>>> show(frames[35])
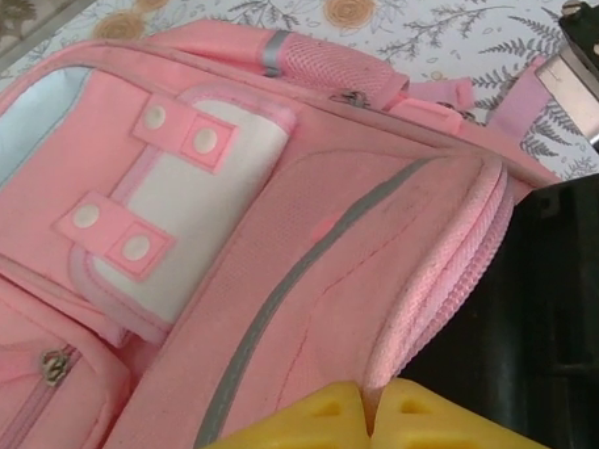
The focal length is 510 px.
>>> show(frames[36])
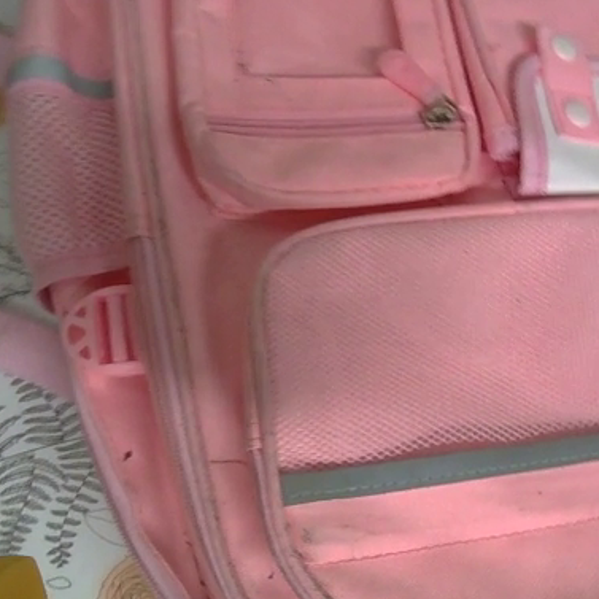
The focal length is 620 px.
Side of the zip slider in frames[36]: right.
